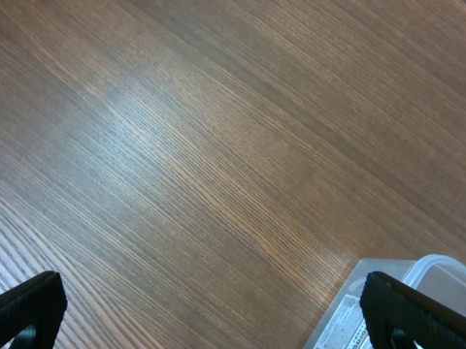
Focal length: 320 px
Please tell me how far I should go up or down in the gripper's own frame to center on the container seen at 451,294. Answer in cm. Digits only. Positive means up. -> -17.2
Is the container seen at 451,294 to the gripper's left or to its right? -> right
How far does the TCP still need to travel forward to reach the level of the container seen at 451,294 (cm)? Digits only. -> 15.8
